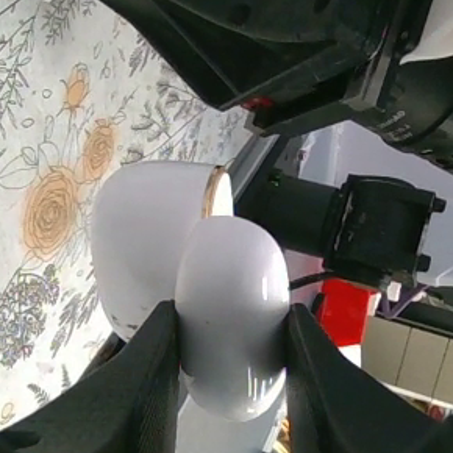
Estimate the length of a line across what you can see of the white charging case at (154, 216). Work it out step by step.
True size ≈ 3.9 cm
Opposite edges: (98, 296), (192, 163)
Size in the image = √((192 - 98)² + (296 - 163)²) = 163 px
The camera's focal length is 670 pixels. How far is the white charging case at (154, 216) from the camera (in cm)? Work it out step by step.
Distance = focal length × true size / size in the image = 670 × 3.9 / 163 = 16.0 cm
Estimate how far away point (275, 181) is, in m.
0.572
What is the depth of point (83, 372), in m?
0.362
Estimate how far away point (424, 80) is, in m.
0.226
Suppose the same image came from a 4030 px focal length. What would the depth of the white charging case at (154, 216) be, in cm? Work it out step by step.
Distance = focal length × true size / size in the image = 4030 × 3.9 / 163 = 96.4 cm
